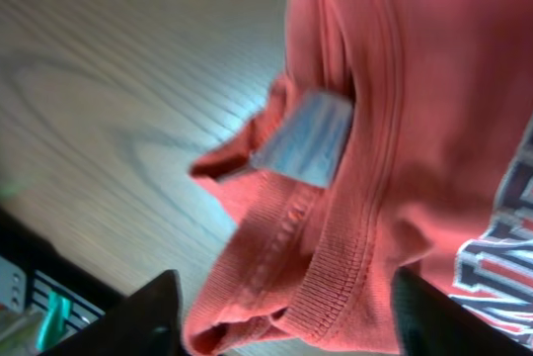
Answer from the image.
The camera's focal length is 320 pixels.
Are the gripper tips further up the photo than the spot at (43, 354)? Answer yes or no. Yes.
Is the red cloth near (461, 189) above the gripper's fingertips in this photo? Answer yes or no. Yes.
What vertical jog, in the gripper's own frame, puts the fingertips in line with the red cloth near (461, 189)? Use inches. For the arm to point straight at the red cloth, its up/down shift in the gripper's own frame is 0.8 inches up.
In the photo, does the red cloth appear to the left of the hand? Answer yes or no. no
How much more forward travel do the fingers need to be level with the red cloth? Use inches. Measured along the approach axis, the fingertips are short of the red cloth by 1.1 inches.
